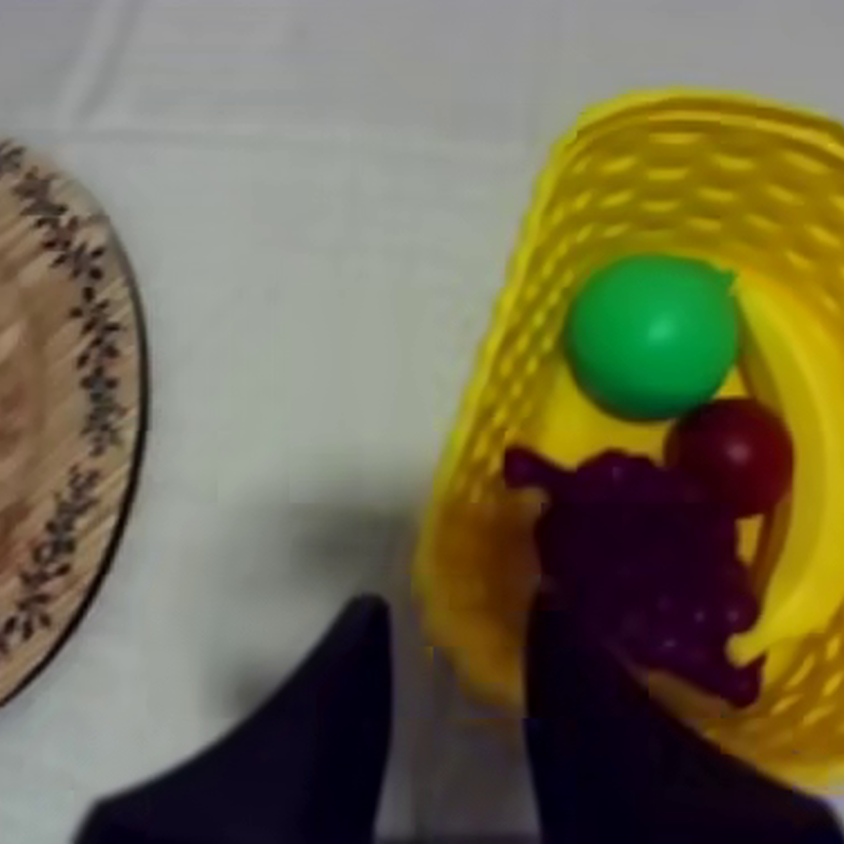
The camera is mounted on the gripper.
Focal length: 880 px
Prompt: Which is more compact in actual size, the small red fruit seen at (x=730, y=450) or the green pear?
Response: small red fruit

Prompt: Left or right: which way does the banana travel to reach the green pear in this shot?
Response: left

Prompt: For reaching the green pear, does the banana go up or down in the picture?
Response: up

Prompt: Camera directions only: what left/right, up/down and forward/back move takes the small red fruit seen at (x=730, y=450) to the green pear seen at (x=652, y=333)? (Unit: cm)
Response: left by 2.9, then up by 4.0, then back by 0.5

